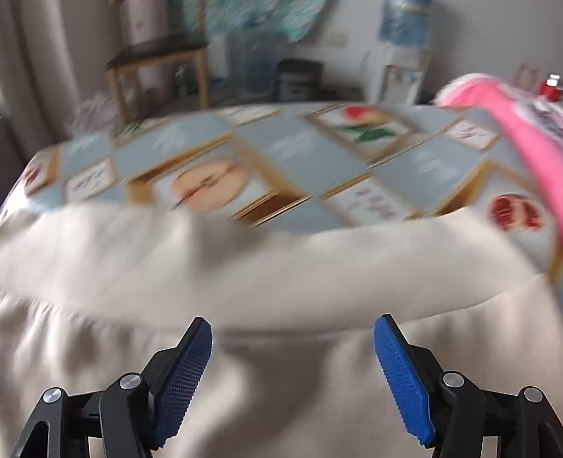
Relative to the camera, the surface at [426, 365] sits at a depth of 7.8 cm.
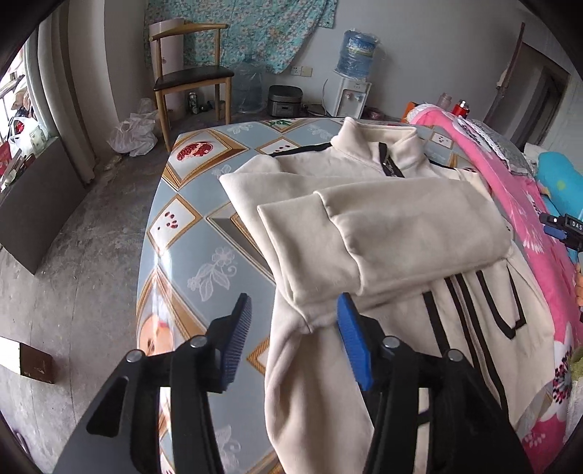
Relative to the camera, the surface at [137, 169] sits at a depth of 98.2 cm.
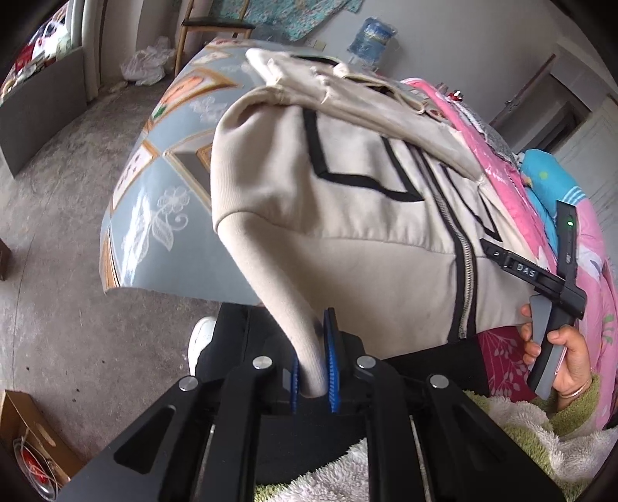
Relative to the camera, the surface at [399, 189] sits at a depth of 21.7 cm.
